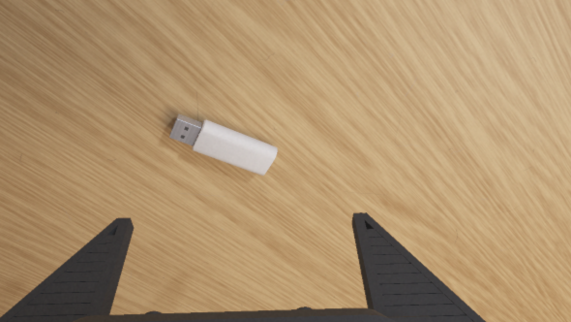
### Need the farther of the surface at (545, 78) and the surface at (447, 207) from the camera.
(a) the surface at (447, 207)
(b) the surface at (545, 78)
a

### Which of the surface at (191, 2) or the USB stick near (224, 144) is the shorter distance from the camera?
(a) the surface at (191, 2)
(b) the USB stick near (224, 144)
a

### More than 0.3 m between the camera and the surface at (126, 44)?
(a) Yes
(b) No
b

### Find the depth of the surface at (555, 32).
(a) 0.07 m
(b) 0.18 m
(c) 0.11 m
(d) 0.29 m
b

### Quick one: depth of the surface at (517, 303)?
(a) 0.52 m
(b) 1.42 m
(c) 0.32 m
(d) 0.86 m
c

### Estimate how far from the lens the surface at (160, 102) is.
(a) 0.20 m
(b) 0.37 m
a

